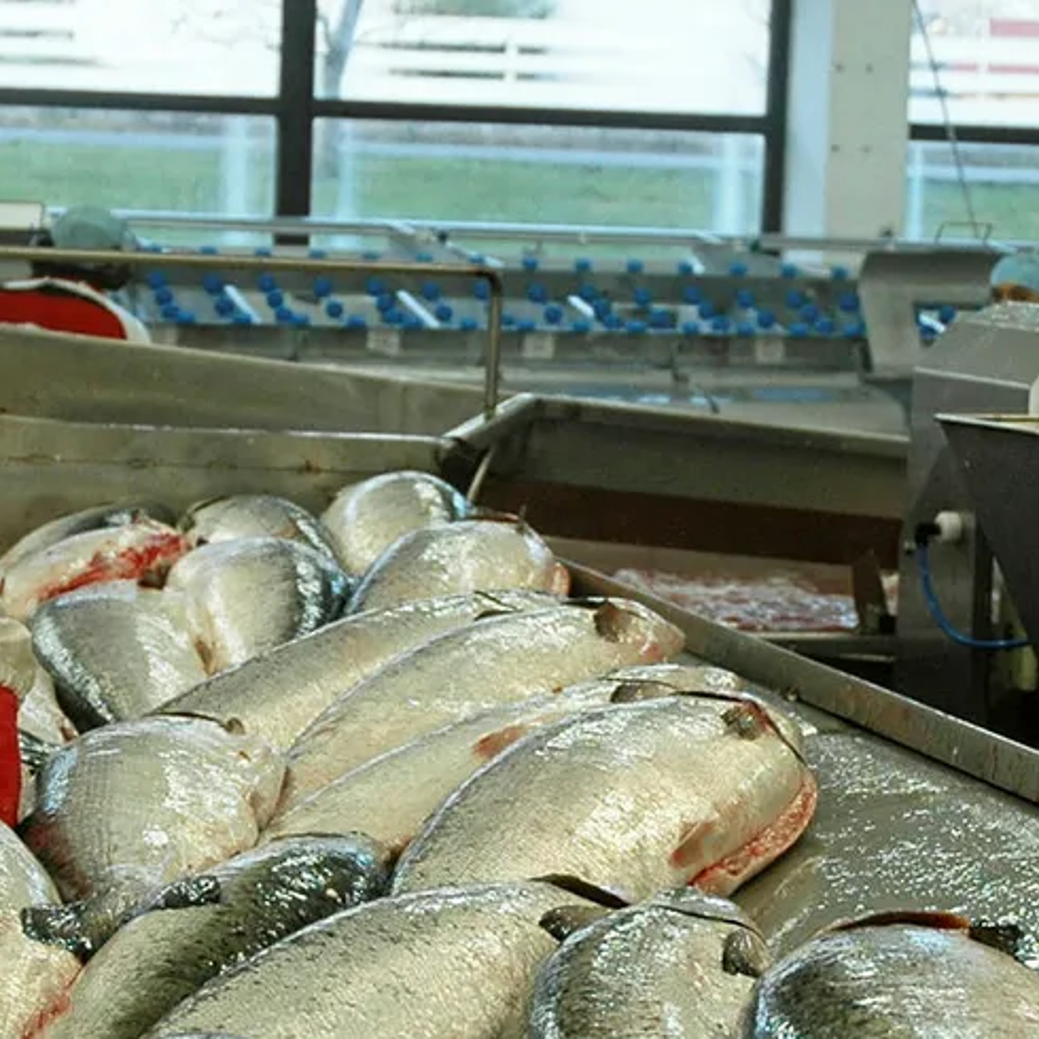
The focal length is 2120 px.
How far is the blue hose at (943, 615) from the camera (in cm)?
407.0
